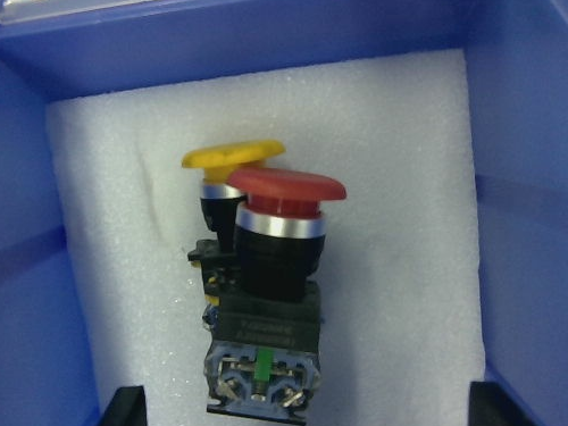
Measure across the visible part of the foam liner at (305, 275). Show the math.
Real size ≈ 16.7 cm
Edges: (81, 295), (477, 261)
Size in pixels = √((477 - 81)² + (295 - 261)²) = 397 px
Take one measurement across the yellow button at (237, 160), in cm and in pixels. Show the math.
Real size ≈ 3.0 cm
Edges: (196, 168), (278, 154)
Size in pixels = √((278 - 196)² + (168 - 154)²) = 83 px
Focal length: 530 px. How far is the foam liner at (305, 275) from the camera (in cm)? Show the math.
Depth = focal length × real size / size in pixels = 530 × 16.7 / 397 = 22.3 cm
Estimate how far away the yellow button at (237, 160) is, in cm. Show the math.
Depth = focal length × real size / size in pixels = 530 × 3.0 / 83 = 19.2 cm
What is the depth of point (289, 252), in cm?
16.3
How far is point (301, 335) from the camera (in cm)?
16.5
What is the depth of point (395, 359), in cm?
22.3
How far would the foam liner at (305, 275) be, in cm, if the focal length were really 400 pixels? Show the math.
Depth = focal length × real size / size in pixels = 400 × 16.7 / 397 = 16.8 cm
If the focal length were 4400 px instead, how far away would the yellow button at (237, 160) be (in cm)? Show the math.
Depth = focal length × real size / size in pixels = 4400 × 3.0 / 83 = 159.0 cm
